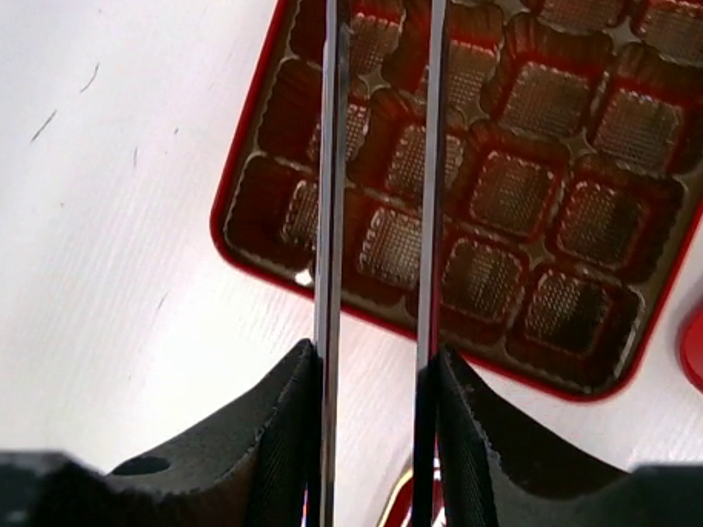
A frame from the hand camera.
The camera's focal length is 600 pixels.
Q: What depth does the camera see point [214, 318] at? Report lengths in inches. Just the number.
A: 12.7
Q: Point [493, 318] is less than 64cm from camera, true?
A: Yes.
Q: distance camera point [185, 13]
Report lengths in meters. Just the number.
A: 0.327
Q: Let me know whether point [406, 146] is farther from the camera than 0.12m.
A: Yes.
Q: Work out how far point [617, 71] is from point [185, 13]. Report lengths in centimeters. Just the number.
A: 22.1
